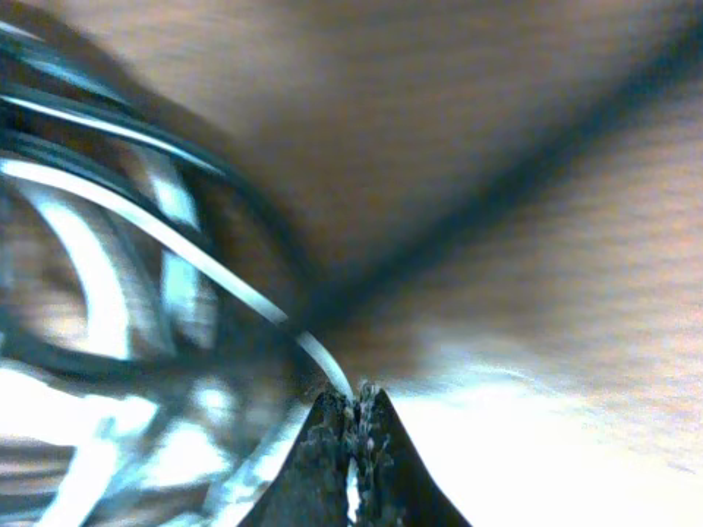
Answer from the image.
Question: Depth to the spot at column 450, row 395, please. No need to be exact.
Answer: ~106 mm

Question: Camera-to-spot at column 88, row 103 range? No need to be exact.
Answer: ~95 mm

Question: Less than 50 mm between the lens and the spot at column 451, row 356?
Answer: no

